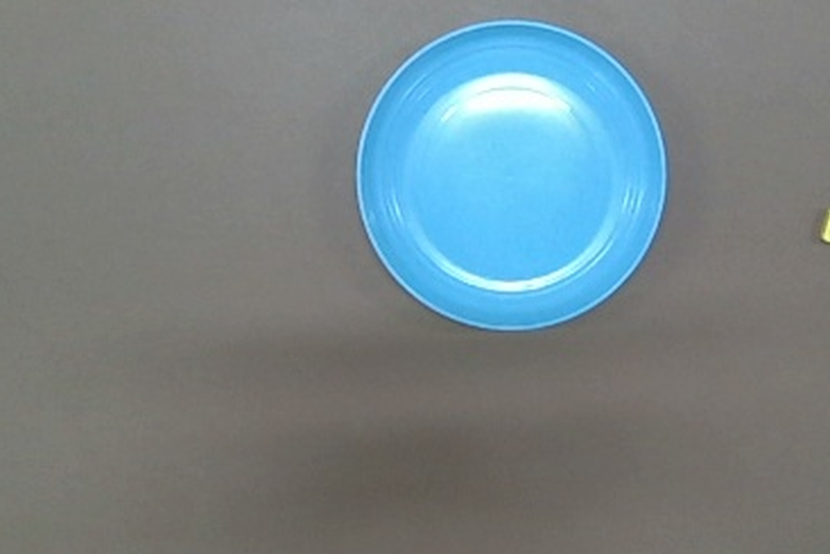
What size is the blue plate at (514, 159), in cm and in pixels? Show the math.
True span ≈ 19.7 cm
Opposite edges: (512, 21), (512, 329)
Span in the image = 329 - 21 = 308 px
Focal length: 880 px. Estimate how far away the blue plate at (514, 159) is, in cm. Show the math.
Depth = focal length * true span / span in the image = 880 * 19.7 / 308 = 56.3 cm
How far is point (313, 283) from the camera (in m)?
0.587
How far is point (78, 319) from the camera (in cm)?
58.3
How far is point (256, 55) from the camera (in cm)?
56.6
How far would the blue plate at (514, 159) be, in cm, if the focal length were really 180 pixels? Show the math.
Depth = focal length * true span / span in the image = 180 * 19.7 / 308 = 11.5 cm
